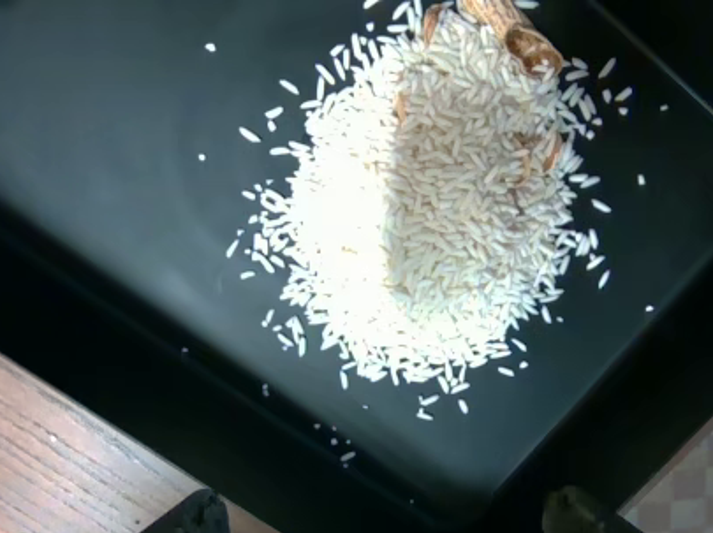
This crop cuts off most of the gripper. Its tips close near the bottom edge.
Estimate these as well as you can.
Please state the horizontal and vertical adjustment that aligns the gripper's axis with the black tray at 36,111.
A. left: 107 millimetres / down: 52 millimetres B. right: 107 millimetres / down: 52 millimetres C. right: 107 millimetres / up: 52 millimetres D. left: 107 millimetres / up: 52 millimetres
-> D.
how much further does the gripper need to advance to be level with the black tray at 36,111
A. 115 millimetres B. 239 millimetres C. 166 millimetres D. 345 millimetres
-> A.
